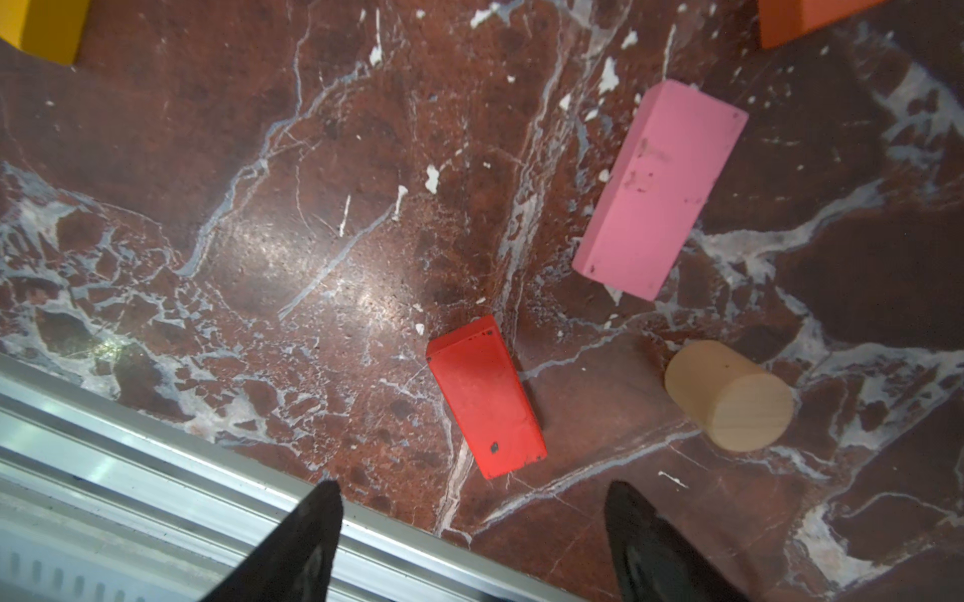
Operator: Imagine looking back at the camera from the far side of the scene. Would the pink brick at (659,189) be on your right or left compared to the red brick at (485,397)?
Robot: left
Operator: If the tan cylinder at (731,397) is towed to the left on screen, is it being pulled toward the red brick at (485,397)?
Robot: yes
Operator: With pixel columns counted from the left edge, is the pink brick at (659,189)'s column minus the centre column negative or positive?
Robot: positive
Operator: Would cropping away the right half of the photo leave the tan cylinder at (731,397) in it?
Robot: no
